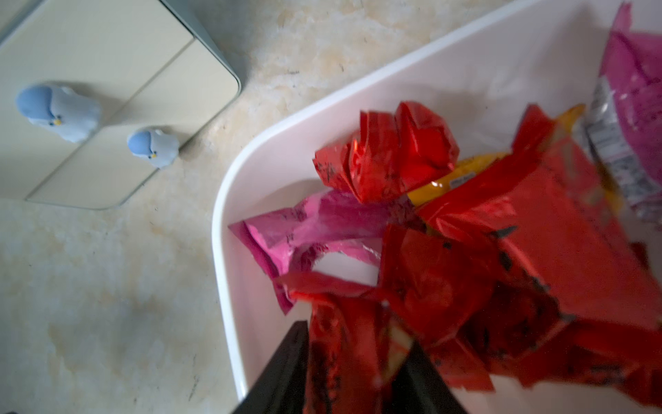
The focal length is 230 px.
**Question:** From the gripper's fingertips, what is the position of the large pink packet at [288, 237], in mm? Axes: x right, y down, z forward.
**Answer:** -25, -34, 20

**Question:** Relative to the gripper's fingertips, what are the x, y and z of the small white plush toy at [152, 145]? Camera axes x right, y down, z forward; units mm.
**Answer:** -144, -92, 83

